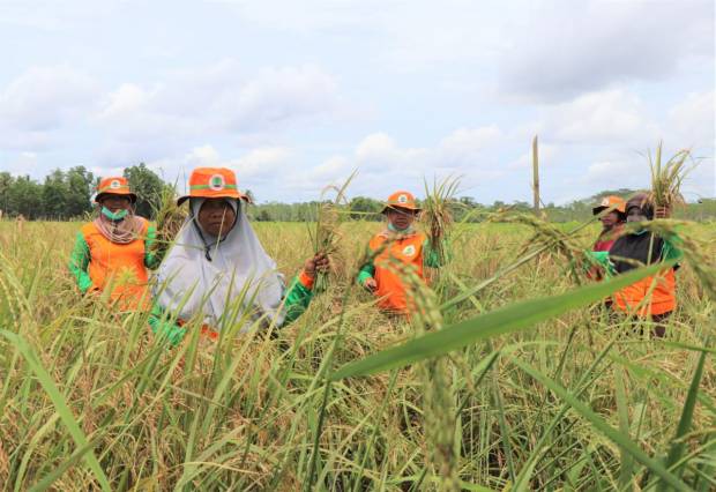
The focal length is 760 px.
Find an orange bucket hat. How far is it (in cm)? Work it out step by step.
Pixel: (213, 185)
Edges: (189, 185), (237, 185)
Span in pixels = 237 - 189 = 48 px
Real span ≈ 19.1 cm
Depth = focal length * real span / span in pixels = 760 * 19.1 / 48 = 302.4 cm
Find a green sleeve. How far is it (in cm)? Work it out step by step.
Pixel: (80, 263)
Edges: (77, 232), (82, 292)
Span in pixels = sqrt((82 - 77)^2 + (292 - 232)^2) = 60 px
Real span ≈ 31.6 cm
Depth = focal length * real span / span in pixels = 760 * 31.6 / 60 = 400.3 cm
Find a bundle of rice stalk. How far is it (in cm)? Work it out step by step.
Pixel: (329, 228)
Edges: (317, 291), (353, 171)
Span in pixels = sqrt((353 - 317)^2 + (291 - 171)^2) = 125 px
Real span ≈ 41.7 cm
Depth = focal length * real span / span in pixels = 760 * 41.7 / 125 = 253.5 cm
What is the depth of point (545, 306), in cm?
120.2
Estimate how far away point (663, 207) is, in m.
3.194
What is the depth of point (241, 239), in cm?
312.2
